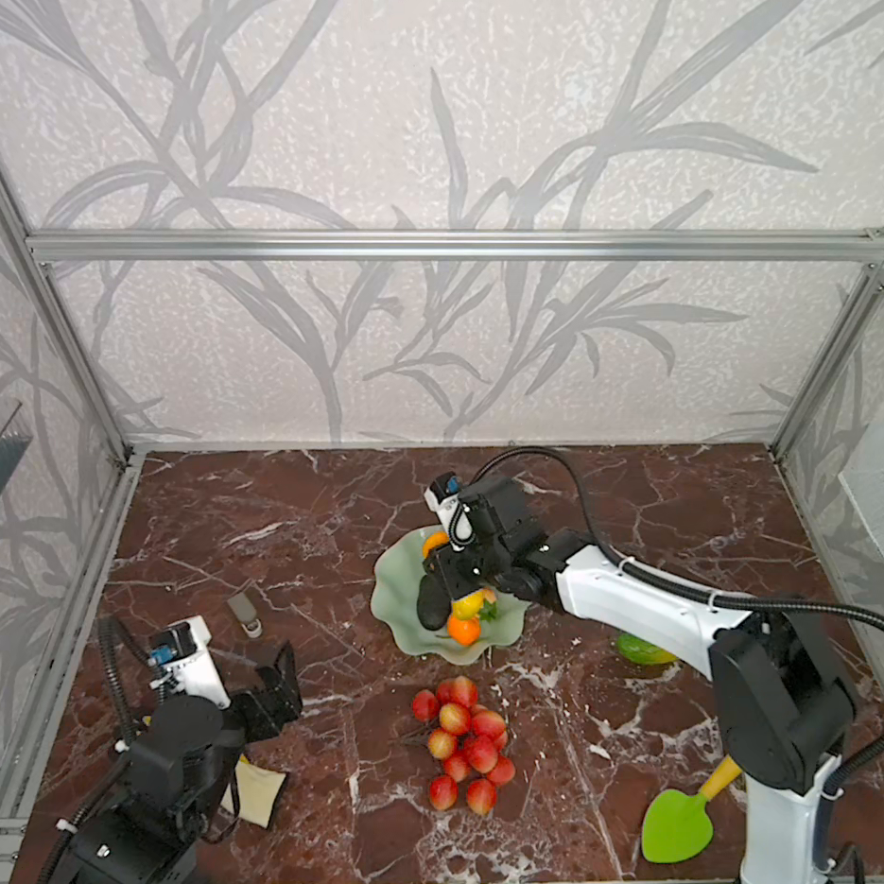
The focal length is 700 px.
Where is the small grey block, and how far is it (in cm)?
(245, 612), 98.6 cm
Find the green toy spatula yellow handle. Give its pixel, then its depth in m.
(677, 827), 0.834 m
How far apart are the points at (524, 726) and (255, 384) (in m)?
0.697
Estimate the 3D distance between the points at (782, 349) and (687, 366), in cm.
14.7
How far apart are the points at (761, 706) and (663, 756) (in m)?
0.437
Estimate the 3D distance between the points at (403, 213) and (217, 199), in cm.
24.9
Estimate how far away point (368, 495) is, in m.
1.176
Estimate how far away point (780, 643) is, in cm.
56.6
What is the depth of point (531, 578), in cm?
69.0
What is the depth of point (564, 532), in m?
0.719
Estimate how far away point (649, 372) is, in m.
1.173
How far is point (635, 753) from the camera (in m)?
0.897
